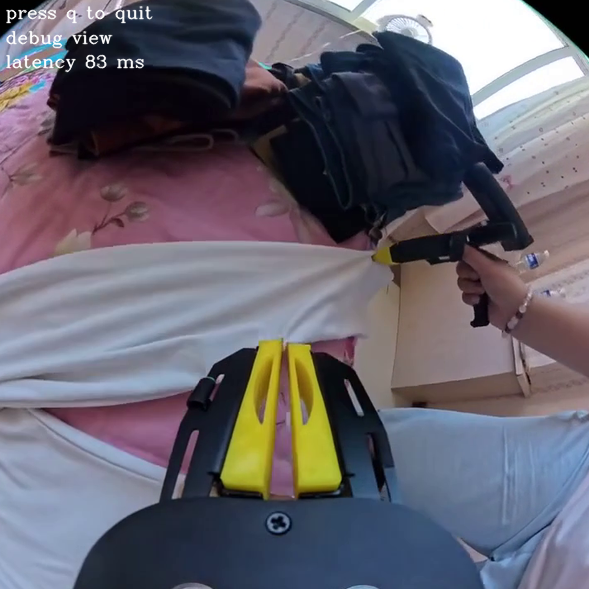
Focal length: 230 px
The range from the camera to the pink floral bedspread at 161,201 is 24.5 centimeters.
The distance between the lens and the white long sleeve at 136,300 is 18.8 centimeters.
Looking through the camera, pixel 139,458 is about 13.9 centimeters away.
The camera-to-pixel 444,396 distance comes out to 111.1 centimeters.
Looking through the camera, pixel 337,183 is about 34.5 centimeters away.
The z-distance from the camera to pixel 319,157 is 33.4 centimeters.
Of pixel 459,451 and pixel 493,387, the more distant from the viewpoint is pixel 493,387.
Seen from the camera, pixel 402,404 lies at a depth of 128.0 centimeters.
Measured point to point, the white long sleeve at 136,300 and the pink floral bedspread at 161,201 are 13.0 centimeters apart.
